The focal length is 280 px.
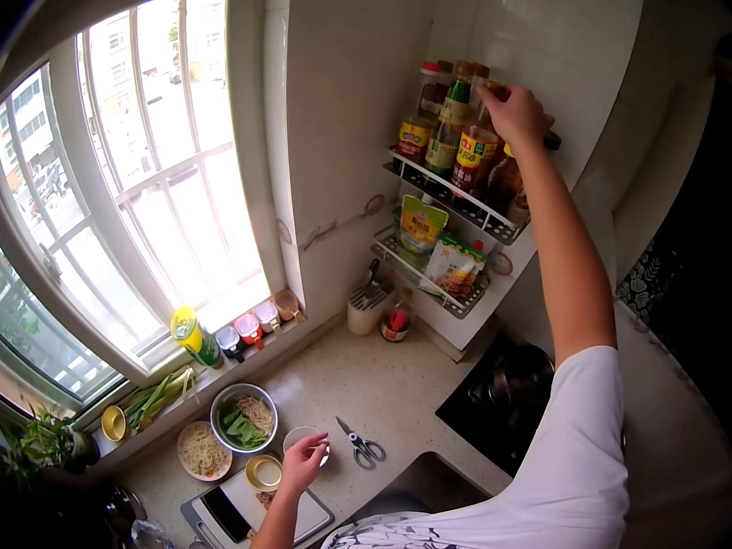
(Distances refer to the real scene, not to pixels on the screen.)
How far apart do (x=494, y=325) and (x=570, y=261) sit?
84.4 centimetres

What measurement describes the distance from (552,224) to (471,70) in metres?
0.290

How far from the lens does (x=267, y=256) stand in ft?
2.342

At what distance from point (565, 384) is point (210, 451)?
34.61 inches

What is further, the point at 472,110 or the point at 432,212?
the point at 432,212

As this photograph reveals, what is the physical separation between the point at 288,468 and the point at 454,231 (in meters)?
0.678

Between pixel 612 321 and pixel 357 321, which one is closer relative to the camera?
pixel 612 321

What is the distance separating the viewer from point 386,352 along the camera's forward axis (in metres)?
0.975

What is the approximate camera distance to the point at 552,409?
0.741ft

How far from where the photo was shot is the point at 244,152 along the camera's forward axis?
0.471 meters

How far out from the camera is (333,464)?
69.9cm

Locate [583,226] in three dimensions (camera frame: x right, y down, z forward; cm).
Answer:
(25.4, -5.5, 25.7)

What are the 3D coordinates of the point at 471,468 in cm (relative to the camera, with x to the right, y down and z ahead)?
(32.3, 61.6, 69.1)

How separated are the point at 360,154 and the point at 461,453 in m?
0.903

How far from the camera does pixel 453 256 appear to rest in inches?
24.52

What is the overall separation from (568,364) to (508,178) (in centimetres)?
34.0

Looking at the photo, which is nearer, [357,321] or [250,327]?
[250,327]

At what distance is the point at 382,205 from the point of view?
2.529 feet

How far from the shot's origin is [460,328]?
889 mm

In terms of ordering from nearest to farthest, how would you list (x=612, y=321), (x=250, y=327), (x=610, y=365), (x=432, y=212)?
1. (x=610, y=365)
2. (x=612, y=321)
3. (x=432, y=212)
4. (x=250, y=327)

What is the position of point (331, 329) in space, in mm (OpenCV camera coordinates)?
(-123, 199, 1003)

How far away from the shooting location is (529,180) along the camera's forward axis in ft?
0.975

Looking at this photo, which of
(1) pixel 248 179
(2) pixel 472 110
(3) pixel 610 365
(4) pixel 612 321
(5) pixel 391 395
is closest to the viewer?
(3) pixel 610 365
